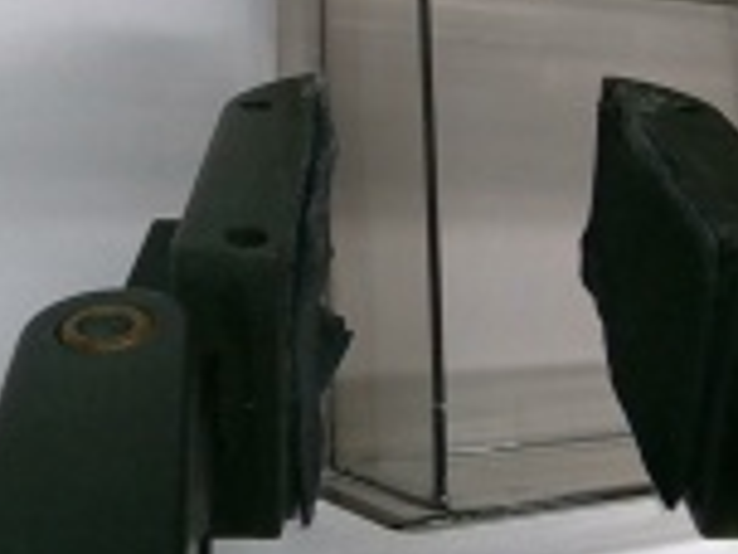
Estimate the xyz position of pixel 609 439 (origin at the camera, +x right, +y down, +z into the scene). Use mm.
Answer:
(33, 22, 149)

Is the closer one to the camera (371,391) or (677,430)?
(677,430)

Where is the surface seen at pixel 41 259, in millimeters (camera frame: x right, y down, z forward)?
(-37, -2, 119)

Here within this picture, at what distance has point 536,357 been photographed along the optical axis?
14.5 cm

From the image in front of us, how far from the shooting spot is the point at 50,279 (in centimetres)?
11.9

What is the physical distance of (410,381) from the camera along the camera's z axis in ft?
0.447

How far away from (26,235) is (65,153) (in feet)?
0.034

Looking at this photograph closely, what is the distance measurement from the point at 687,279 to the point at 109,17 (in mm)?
80

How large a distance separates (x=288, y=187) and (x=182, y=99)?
5.4 centimetres

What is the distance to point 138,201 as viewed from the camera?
0.124 m

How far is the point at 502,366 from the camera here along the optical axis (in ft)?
0.467

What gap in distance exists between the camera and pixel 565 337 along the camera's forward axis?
147mm

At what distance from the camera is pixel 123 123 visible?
0.405 feet

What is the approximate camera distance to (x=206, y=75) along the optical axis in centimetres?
12.8

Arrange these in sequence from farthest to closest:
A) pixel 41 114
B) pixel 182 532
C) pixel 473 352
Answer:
pixel 473 352, pixel 41 114, pixel 182 532

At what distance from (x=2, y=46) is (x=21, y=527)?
0.082m

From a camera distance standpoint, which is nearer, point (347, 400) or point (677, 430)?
point (677, 430)

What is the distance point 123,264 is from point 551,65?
67mm

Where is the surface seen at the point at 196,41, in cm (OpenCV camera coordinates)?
(-2.1, -2.9, 12.7)

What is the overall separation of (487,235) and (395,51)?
0.091 ft

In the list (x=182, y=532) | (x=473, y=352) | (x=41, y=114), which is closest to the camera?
(x=182, y=532)

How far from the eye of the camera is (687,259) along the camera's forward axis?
0.237 feet
